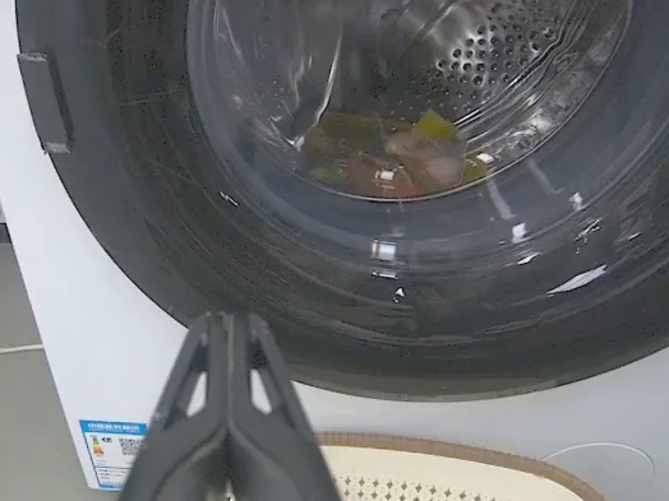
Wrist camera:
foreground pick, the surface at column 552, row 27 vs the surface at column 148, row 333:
surface at column 552, row 27
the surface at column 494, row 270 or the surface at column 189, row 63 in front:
surface at column 189, row 63
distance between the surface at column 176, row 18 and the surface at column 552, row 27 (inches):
9.3
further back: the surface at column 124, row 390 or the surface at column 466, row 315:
surface at column 124, row 390
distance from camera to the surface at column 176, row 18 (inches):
15.1
